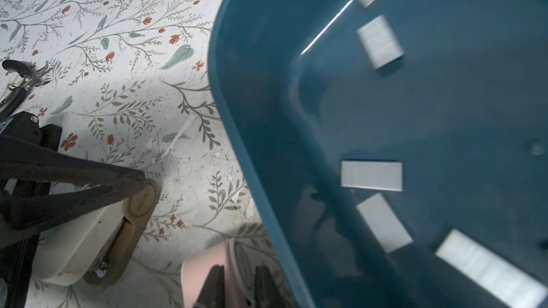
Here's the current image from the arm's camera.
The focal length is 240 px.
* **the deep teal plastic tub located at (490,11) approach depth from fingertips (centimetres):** 5.8
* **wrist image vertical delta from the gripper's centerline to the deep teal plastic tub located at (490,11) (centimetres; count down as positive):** -8.7
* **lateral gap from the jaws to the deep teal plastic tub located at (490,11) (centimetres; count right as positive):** +11.3
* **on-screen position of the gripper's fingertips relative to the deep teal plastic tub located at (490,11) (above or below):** below
